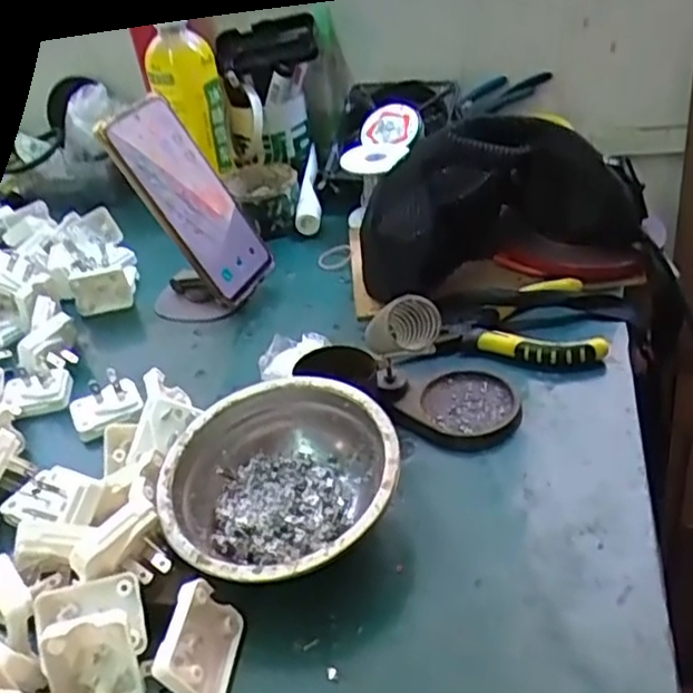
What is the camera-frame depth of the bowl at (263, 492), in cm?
39.0
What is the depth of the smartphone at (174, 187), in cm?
56.3
